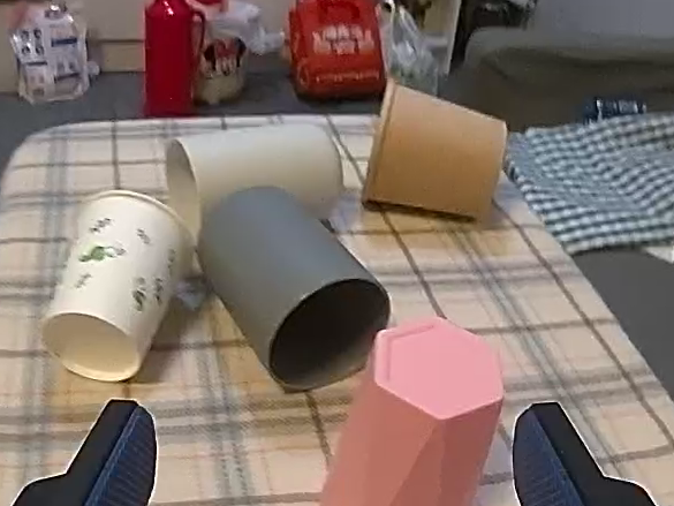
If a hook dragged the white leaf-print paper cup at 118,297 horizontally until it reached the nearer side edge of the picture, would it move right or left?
left
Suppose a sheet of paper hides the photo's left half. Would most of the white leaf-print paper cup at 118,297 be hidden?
yes
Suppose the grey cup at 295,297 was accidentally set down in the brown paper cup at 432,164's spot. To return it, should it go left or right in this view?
left
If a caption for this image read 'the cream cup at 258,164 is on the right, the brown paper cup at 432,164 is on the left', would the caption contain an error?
yes
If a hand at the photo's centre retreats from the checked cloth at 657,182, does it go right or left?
left
